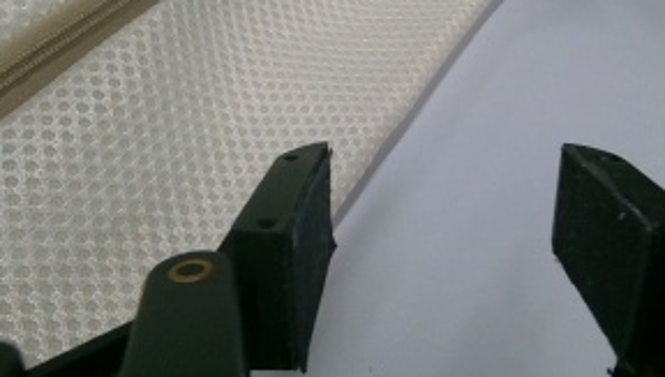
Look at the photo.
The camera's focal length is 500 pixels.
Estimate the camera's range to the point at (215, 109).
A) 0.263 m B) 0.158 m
B)
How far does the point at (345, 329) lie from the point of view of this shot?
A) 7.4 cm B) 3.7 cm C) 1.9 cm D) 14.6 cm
D)
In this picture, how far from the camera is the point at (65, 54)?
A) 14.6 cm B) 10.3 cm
A)
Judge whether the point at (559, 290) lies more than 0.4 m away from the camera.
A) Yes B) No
B)
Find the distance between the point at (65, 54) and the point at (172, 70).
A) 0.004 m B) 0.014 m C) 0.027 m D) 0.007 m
C)
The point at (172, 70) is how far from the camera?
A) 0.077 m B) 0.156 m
B)
